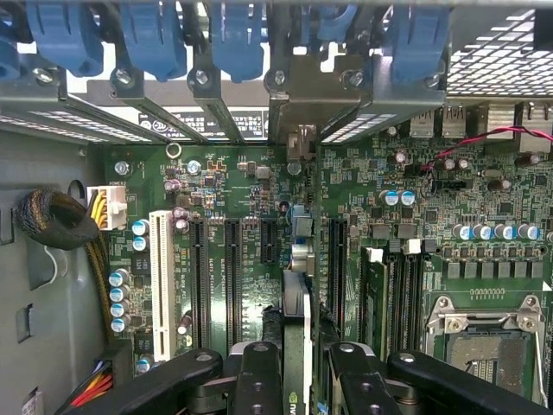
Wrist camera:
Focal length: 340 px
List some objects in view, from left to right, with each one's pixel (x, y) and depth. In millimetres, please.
- black braided cable: [52, 218], 139 mm
- blue plastic latch: [66, 35], 74 mm
- white power connector: [116, 207], 180 mm
- blue plastic latch: [152, 31], 73 mm
- white expansion slot: [161, 235], 187 mm
- black expansion slot: [200, 301], 203 mm
- black expansion slot: [232, 226], 199 mm
- blue plastic latch: [238, 52], 77 mm
- black expansion slot: [268, 226], 198 mm
- blue plastic latch: [305, 35], 84 mm
- blue plastic latch: [333, 26], 79 mm
- black expansion slot: [338, 227], 197 mm
- black expansion slot: [364, 275], 202 mm
- blue plastic latch: [416, 36], 75 mm
- green computer motherboard: [454, 266], 203 mm

